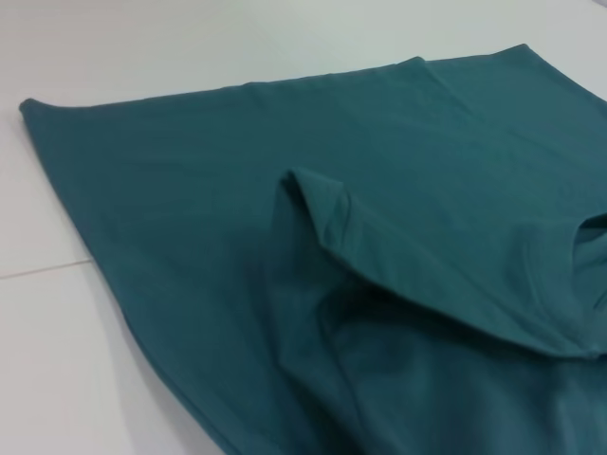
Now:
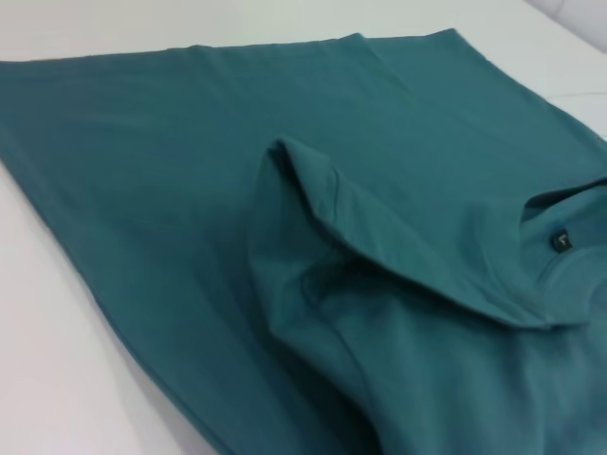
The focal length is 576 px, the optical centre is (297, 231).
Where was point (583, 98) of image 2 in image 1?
out of view
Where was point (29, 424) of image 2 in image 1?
out of view
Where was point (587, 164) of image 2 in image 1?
out of view
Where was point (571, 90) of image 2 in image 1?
out of view
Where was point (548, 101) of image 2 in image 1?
out of view
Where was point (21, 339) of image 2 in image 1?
out of view
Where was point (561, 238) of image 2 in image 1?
out of view
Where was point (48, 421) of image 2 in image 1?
out of view
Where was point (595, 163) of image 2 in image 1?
out of view
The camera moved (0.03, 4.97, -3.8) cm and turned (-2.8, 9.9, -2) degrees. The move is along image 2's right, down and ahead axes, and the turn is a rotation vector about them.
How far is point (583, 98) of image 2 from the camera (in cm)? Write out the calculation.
Match in image 1: out of view, so can't triangulate
Estimated depth ≈ 66.9 cm
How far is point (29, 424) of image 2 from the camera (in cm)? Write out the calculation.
Match in image 1: out of view, so can't triangulate
Estimated depth ≈ 22.0 cm
